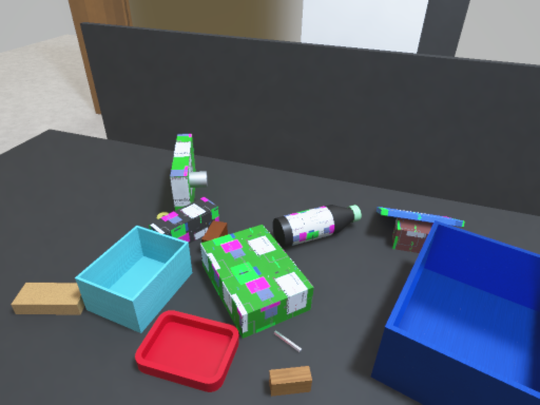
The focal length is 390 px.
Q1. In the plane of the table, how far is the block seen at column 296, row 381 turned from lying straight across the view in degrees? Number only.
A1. 7

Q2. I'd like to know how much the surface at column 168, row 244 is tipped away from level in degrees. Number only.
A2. 89

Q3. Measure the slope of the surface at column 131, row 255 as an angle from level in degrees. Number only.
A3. 90

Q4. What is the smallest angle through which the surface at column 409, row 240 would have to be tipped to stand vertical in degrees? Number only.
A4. 0

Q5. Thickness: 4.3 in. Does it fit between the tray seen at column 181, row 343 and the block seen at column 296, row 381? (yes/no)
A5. no

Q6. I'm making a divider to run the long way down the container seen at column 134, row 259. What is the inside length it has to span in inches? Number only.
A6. 4.7

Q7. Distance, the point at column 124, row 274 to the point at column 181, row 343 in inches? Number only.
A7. 6.6

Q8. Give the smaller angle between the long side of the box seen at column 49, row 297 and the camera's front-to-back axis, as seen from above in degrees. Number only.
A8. 89

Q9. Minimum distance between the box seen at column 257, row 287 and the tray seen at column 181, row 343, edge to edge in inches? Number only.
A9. 0.2

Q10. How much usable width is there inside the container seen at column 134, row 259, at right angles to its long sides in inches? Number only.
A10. 3.5

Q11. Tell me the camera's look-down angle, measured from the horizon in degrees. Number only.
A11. 35

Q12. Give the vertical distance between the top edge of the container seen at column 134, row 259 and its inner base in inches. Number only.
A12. 2.4

